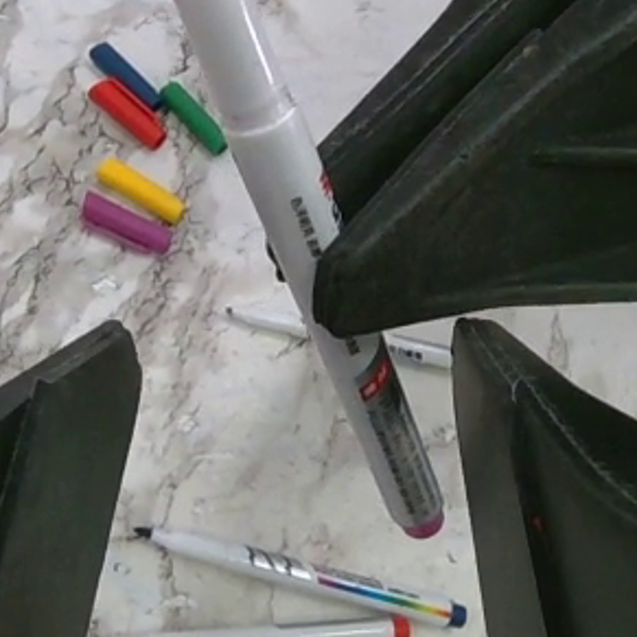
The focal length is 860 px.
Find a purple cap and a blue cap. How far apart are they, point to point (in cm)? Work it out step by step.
Purple cap: pixel (134, 230), depth ≈ 37.4 cm
Blue cap: pixel (110, 62), depth ≈ 41.4 cm
Offset in the image plane ≈ 8.4 cm
Depth offset = 41.4 - 37.4 = 4.0 cm
Straight-line distance = √(offset in the image plane² + depth offset²) = √(8.4² + 4.0²) = 9.3 cm
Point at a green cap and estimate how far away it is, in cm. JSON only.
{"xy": [178, 99], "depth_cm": 41.6}
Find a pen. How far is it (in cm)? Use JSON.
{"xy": [265, 128], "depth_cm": 10.1}
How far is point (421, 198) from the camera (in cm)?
11.2
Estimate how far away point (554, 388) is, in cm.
10.9
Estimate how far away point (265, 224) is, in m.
0.112
